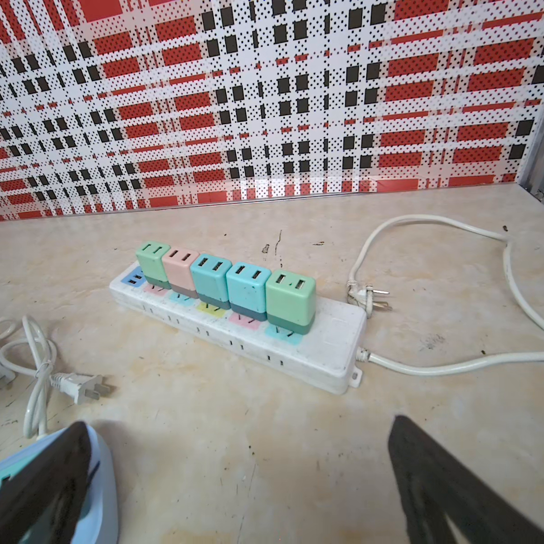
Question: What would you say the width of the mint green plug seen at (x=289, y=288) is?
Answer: roughly 0.043 meters

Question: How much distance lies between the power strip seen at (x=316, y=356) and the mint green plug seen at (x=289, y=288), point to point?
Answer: 0.059 meters

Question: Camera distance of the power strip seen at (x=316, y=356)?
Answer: Its depth is about 0.259 meters.

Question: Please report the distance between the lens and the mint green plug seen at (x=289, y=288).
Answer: Its depth is about 0.260 meters.

